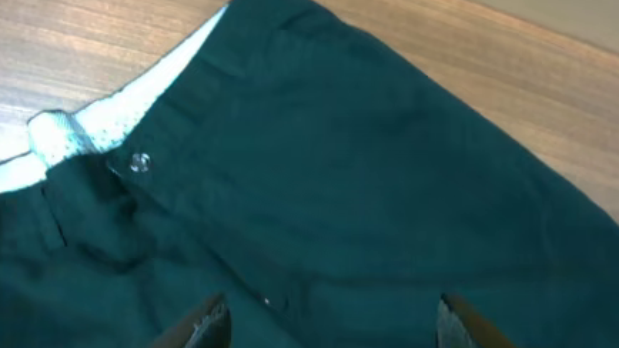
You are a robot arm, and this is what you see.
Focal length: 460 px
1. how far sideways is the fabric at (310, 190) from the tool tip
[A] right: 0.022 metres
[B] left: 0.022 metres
[B]
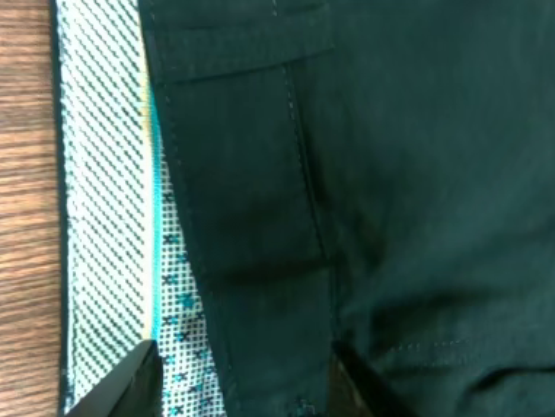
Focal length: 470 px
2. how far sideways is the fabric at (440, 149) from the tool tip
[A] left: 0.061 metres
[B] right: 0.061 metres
[B]
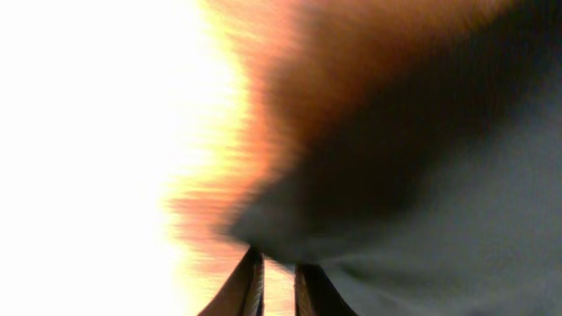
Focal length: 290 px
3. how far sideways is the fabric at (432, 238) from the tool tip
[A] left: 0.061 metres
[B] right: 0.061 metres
[B]
